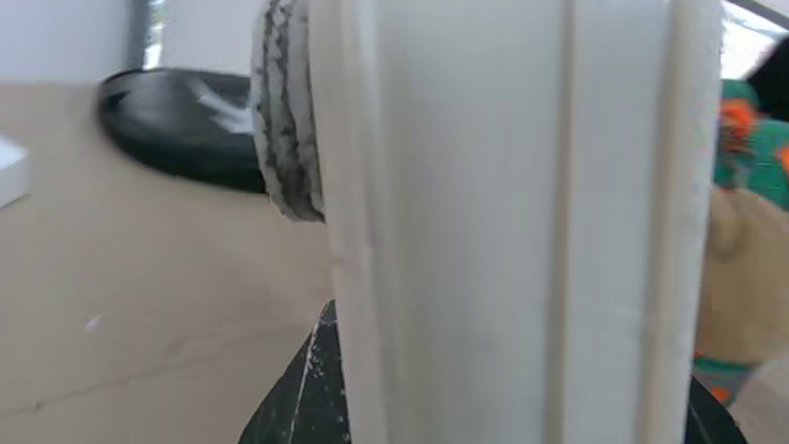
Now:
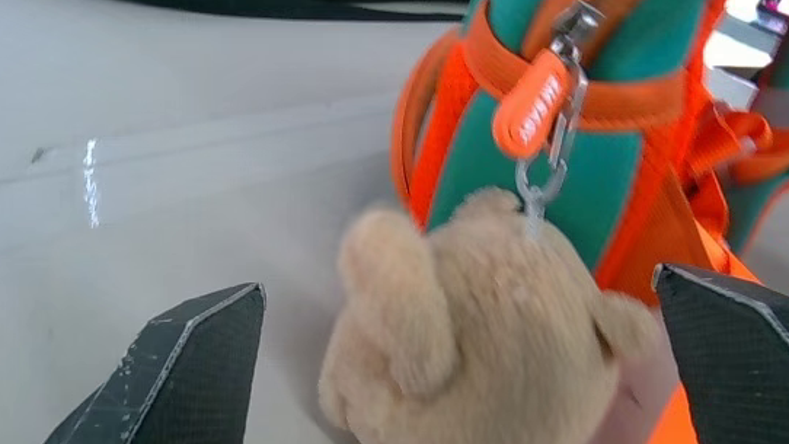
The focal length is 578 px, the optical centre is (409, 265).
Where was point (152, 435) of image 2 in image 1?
on the gripper
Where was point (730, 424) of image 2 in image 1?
on the gripper
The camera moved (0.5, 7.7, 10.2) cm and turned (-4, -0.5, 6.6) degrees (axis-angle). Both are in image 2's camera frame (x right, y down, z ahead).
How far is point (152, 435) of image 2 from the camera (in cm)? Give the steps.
Match in image 1: it moves with the camera, so can't triangulate
Depth by eye ≈ 6.3 cm
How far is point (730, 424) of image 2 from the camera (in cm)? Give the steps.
Match in image 1: it moves with the camera, so can't triangulate
Depth by eye ≈ 8.0 cm
